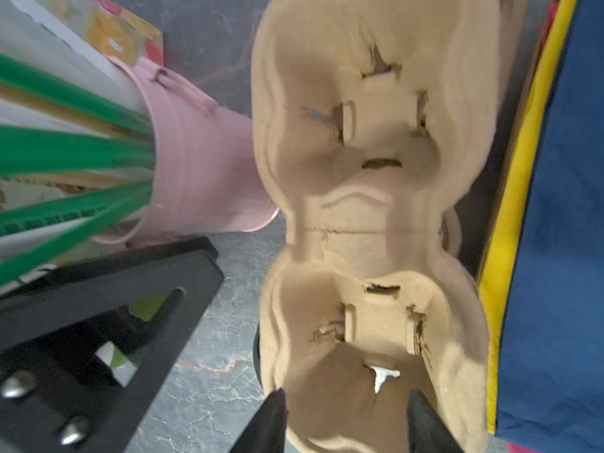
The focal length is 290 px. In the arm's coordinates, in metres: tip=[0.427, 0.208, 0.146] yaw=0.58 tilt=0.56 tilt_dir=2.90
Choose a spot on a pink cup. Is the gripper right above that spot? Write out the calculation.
Pink cup: at (208, 190)
Spot straight below the gripper: (393, 330)
Error right in the picture: about -0.101 m
Error up in the picture: about 0.074 m
Picture right, in the arm's axes = (cos(yaw), sin(yaw)) = (cos(0.58), sin(0.58)) = (0.836, 0.548)
Picture up, in the arm's axes = (-sin(yaw), cos(yaw)) = (-0.548, 0.836)
Move = error right * picture right + error up * picture up = -0.101 * (0.836, 0.548) + 0.074 * (-0.548, 0.836) = (-0.125, 0.007) m
New position = tip + move = (0.427, 0.208) + (-0.125, 0.007) = (0.302, 0.215) m
Distance to move = sqrt((-0.125)^2 + 0.007^2) = 0.125 m
Lined up (within 0.02 m)? 0.125 >= 0.02, so no
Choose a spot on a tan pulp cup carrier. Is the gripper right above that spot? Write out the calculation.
Tan pulp cup carrier: at (379, 71)
Spot straight below the gripper: (393, 330)
Error right in the picture: about -0.008 m
Error up in the picture: about 0.132 m
Picture right, in the arm's axes = (cos(yaw), sin(yaw)) = (cos(0.58), sin(0.58)) = (0.836, 0.548)
Picture up, in the arm's axes = (-sin(yaw), cos(yaw)) = (-0.548, 0.836)
Move = error right * picture right + error up * picture up = -0.008 * (0.836, 0.548) + 0.132 * (-0.548, 0.836) = (-0.079, 0.106) m
New position = tip + move = (0.427, 0.208) + (-0.079, 0.106) = (0.348, 0.314) m
Distance to move = sqrt((-0.079)^2 + 0.106^2) = 0.132 m
Lined up (within 0.02 m)? 0.132 >= 0.02, so no
